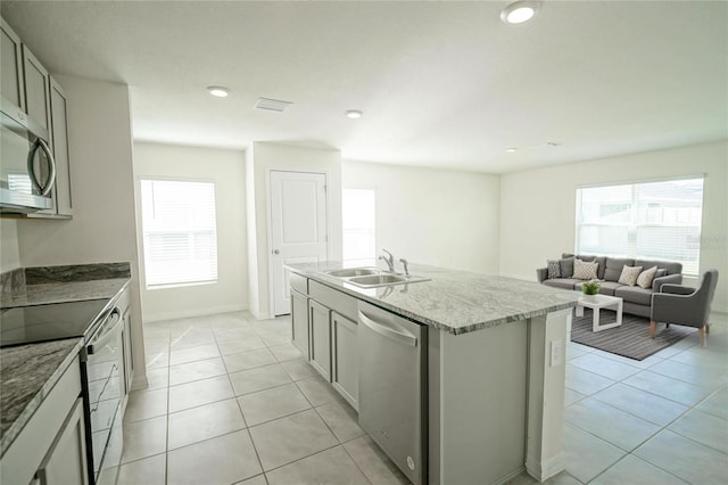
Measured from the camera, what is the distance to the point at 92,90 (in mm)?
2516

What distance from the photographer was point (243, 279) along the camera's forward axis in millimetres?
5172

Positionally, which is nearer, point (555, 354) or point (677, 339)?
point (555, 354)

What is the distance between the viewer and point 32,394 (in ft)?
2.91

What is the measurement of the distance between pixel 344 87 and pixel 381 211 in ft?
12.1

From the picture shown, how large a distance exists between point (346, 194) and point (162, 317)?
3.44m

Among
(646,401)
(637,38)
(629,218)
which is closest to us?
(637,38)

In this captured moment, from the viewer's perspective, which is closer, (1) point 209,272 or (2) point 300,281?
(2) point 300,281

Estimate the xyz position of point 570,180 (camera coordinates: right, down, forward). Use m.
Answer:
(3.97, -1.19, 6.37)

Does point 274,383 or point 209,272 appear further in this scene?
point 209,272

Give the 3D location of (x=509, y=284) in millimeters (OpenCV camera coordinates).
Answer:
(986, 282, 2250)

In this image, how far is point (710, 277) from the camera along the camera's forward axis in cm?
347

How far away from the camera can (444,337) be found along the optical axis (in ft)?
4.75

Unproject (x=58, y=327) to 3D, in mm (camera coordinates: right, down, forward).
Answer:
(-1317, 365, 1428)

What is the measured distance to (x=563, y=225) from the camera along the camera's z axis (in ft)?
21.4

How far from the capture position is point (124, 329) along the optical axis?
2.34 meters

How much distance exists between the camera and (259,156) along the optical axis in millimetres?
4496

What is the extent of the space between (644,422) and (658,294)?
2200 mm

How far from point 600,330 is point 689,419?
1.91 meters

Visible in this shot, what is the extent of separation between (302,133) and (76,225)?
245 cm

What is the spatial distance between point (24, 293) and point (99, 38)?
1699mm

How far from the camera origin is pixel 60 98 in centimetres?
236

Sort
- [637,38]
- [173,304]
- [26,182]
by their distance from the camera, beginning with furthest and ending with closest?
[173,304] → [637,38] → [26,182]
